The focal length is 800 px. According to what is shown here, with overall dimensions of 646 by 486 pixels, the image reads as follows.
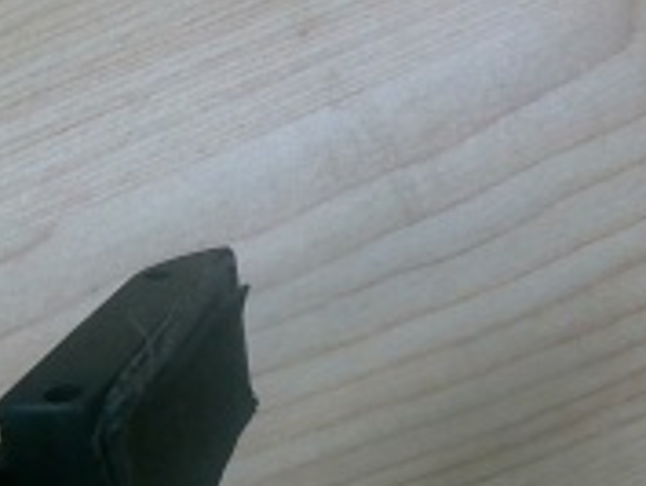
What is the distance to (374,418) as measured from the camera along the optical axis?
15.4cm

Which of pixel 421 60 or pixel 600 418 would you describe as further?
pixel 421 60

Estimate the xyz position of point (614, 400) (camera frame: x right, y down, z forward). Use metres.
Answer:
(0.056, 0.030, 0.145)

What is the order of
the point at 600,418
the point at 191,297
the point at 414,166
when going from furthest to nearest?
the point at 414,166 → the point at 600,418 → the point at 191,297

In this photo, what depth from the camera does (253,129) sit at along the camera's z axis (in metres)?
0.175

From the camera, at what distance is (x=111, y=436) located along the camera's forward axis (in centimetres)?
7.6

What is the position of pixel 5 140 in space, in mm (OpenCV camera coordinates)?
(-66, -21, 186)

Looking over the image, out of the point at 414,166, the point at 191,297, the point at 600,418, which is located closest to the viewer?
the point at 191,297

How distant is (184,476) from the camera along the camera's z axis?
0.294 feet

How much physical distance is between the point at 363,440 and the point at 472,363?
26 mm

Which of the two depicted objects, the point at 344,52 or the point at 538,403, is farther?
the point at 344,52

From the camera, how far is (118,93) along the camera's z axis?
0.183m

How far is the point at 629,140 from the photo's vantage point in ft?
0.517

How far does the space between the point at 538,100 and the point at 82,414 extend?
0.120 meters

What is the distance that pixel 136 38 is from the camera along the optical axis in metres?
0.186

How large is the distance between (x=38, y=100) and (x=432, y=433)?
0.363ft

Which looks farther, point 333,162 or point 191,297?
point 333,162

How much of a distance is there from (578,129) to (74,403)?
0.393ft

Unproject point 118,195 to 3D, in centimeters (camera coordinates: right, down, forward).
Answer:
(-4.1, -0.9, 17.7)

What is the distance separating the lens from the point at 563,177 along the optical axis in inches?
6.24

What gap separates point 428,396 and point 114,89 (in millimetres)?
94

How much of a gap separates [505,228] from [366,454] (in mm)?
53

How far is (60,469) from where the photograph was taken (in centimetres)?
7.5
